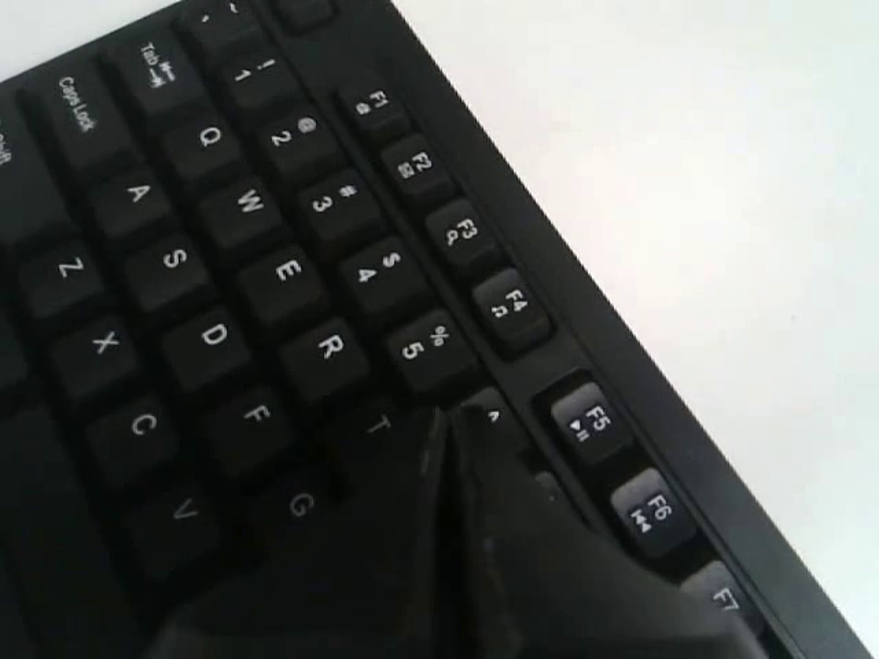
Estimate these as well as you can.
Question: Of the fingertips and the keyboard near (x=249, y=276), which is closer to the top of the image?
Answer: the keyboard near (x=249, y=276)

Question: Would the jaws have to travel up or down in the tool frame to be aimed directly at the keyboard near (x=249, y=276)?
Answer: up

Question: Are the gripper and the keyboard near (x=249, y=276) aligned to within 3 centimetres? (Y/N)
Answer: N

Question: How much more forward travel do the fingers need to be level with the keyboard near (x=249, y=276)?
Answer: 3 centimetres

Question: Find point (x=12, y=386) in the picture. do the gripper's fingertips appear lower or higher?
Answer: lower

